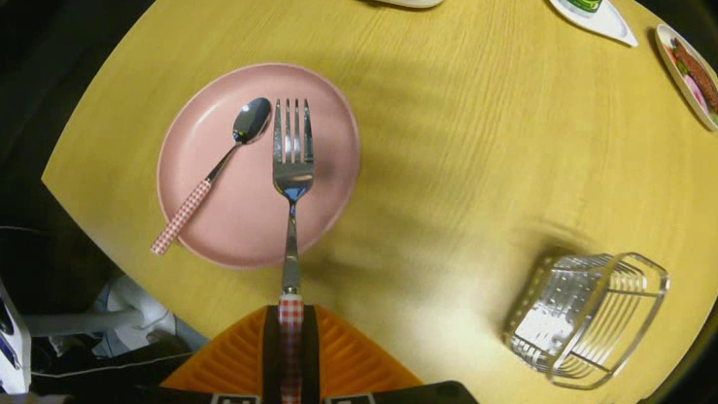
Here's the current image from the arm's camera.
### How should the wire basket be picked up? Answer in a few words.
Grip it by its metal rim

### Roughly how far is the wooden table at column 493, row 118 from the surface at column 552, row 98 in the actual scene? In cm, please. Roughly is fine.
8

### I want to know how far the spoon at column 216, row 175 is from the camera. In cm, please. Roughly is fine.
27

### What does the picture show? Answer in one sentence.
A gripper with orange fingers holds a fork with a checkered handle over a pink plate with a spoon on it, on a light wooden table with a metal wire basket and some other dishes.

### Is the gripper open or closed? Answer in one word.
Closed

